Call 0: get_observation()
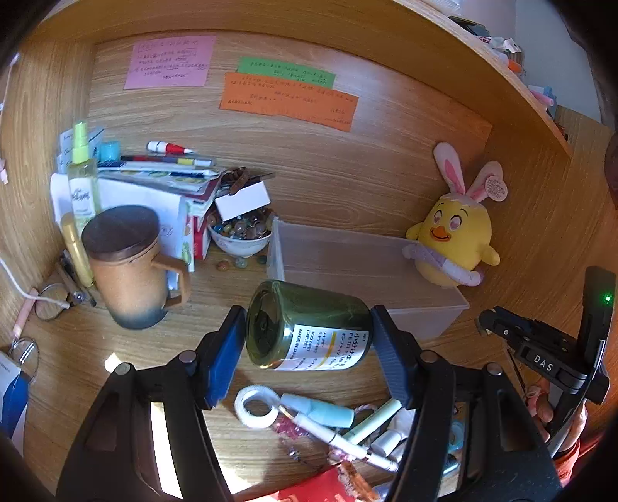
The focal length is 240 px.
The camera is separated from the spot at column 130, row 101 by ten inches.
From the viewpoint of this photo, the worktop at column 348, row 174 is sixteen inches away.
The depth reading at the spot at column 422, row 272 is fifteen inches.
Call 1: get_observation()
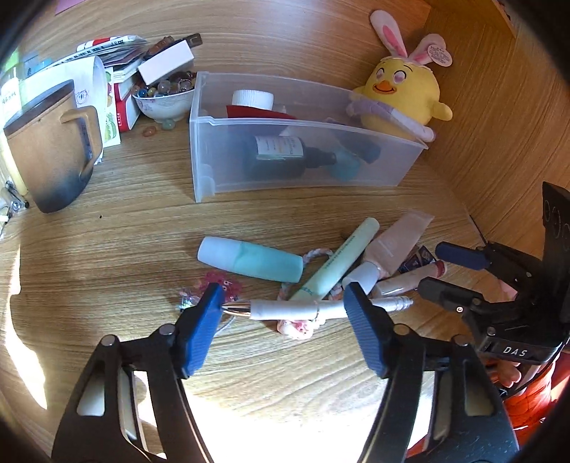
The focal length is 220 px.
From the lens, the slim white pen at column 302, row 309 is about five inches away.
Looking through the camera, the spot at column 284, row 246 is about seven inches away.
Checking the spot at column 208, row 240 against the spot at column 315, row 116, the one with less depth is the spot at column 208, row 240.
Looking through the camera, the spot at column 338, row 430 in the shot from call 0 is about seven inches away.
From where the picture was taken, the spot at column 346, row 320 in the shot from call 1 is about six inches away.
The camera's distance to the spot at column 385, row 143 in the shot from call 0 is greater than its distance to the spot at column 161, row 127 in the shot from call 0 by three inches.
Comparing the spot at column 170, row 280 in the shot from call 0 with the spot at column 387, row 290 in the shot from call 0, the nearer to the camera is the spot at column 170, row 280 in the shot from call 0.
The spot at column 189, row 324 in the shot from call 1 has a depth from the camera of three inches.
